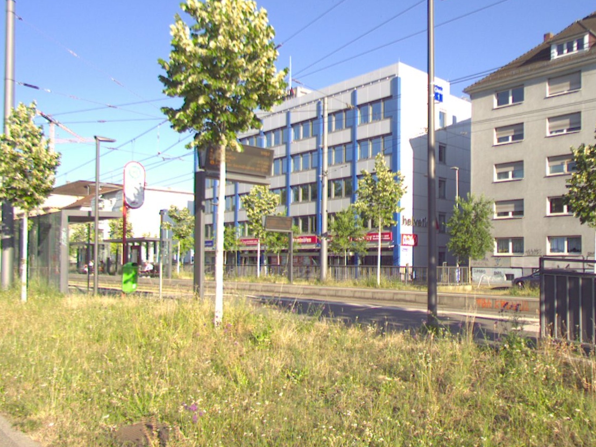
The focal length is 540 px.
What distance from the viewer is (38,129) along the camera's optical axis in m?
15.8

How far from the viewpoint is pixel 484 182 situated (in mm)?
40344

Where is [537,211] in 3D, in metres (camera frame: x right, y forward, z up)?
(17.14, 36.87, 0.85)

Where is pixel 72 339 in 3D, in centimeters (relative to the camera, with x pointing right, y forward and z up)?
(-344, 866, -175)

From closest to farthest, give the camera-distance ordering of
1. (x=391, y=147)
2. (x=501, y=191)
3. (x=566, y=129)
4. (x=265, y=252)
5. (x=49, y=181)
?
(x=49, y=181) < (x=566, y=129) < (x=501, y=191) < (x=391, y=147) < (x=265, y=252)

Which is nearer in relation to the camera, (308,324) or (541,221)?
(308,324)

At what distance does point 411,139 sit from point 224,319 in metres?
43.2

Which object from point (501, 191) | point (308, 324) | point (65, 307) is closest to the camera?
point (308, 324)

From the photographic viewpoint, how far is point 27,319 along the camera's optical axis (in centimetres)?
1200

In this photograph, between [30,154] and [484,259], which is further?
[484,259]

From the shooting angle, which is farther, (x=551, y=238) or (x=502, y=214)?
(x=502, y=214)

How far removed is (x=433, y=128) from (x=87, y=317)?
7955 mm

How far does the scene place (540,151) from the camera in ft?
121

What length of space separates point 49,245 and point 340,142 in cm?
3792

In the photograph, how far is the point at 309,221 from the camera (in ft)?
186

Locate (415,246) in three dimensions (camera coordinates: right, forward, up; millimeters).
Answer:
(10810, 48106, -2007)

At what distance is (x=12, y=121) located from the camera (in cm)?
1552

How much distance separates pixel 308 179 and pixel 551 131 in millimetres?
26104

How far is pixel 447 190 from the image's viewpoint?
51.8 meters

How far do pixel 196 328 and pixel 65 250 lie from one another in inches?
436

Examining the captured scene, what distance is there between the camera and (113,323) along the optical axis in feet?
29.0

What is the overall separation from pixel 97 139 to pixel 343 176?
38.0 meters

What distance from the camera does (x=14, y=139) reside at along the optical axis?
15.4 m
